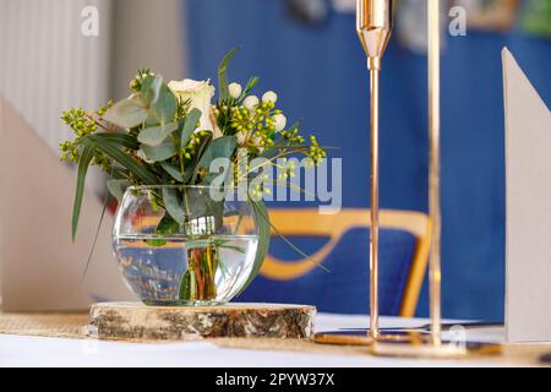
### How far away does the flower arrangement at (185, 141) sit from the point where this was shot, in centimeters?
About 131.5 centimeters

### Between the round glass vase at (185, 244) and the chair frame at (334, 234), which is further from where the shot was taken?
The chair frame

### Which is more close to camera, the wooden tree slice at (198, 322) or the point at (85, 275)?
The wooden tree slice at (198, 322)

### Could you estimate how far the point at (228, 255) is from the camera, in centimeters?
About 134.9 centimeters

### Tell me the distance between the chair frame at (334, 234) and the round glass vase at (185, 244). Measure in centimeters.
About 113.6 centimeters

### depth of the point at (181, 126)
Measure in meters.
About 1.328 meters

